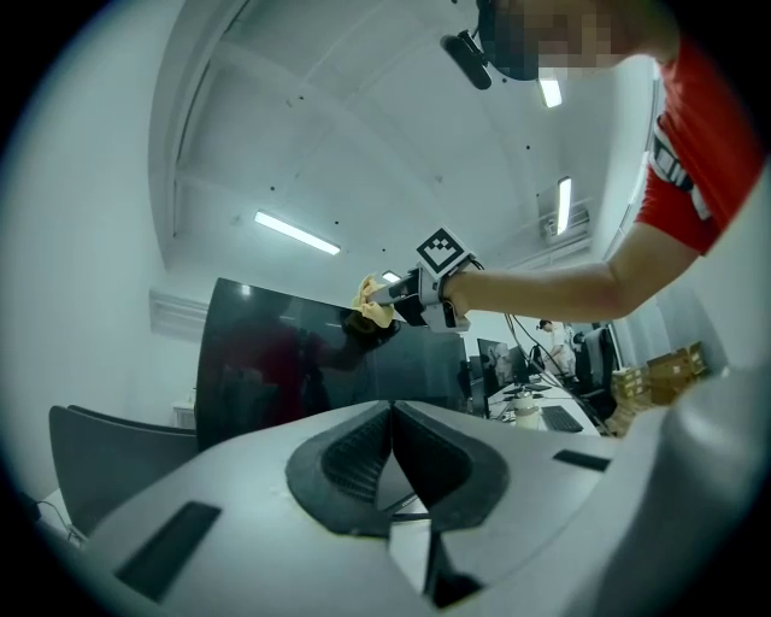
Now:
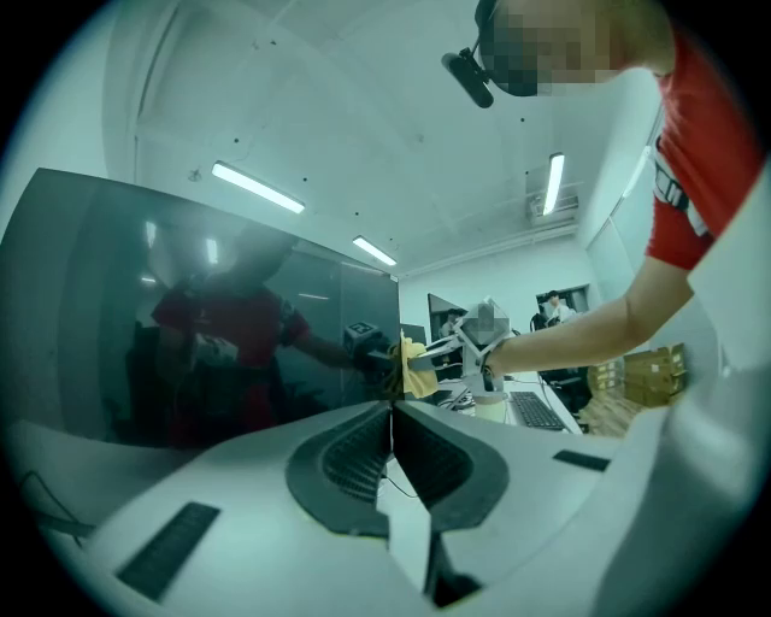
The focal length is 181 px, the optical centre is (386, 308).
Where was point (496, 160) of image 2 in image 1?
[508, 189]
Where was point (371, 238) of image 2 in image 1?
[399, 271]
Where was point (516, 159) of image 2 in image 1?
[526, 185]
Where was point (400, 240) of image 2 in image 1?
hidden
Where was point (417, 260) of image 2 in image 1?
hidden
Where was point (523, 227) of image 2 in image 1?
[540, 247]
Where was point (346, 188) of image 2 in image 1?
[374, 228]
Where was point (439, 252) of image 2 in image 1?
hidden
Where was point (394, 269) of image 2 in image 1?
hidden
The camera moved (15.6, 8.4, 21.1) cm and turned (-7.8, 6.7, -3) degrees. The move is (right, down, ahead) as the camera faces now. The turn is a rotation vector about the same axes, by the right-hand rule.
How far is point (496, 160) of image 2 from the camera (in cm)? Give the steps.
In image 1: (508, 189)
Lens distortion: too large to triangulate
Estimated depth ~ 204.5 cm
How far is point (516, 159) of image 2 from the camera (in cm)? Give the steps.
In image 1: (526, 185)
Lens distortion: too large to triangulate
Estimated depth ~ 198.9 cm
